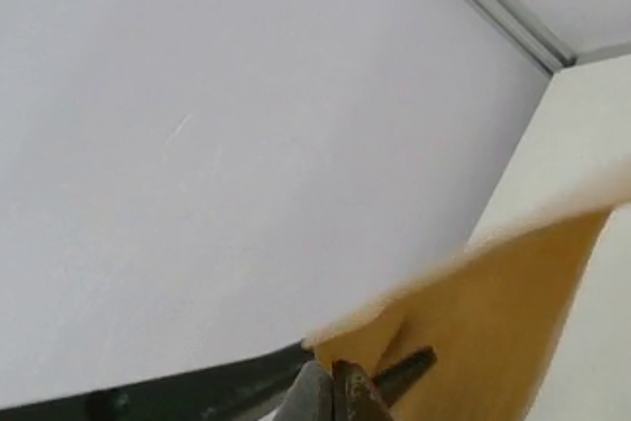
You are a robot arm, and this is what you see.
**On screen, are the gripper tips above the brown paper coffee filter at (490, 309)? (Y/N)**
N

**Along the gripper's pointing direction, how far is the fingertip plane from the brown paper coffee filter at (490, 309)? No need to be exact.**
0.04 m

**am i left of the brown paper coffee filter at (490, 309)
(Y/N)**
Y

